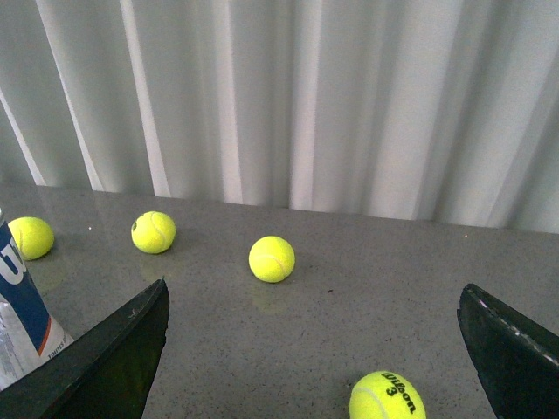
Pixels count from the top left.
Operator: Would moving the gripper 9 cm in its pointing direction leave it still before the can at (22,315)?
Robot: yes
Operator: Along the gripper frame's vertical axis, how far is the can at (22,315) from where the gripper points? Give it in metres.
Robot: down by 0.133 m
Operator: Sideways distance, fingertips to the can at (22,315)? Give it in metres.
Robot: left by 0.208 m
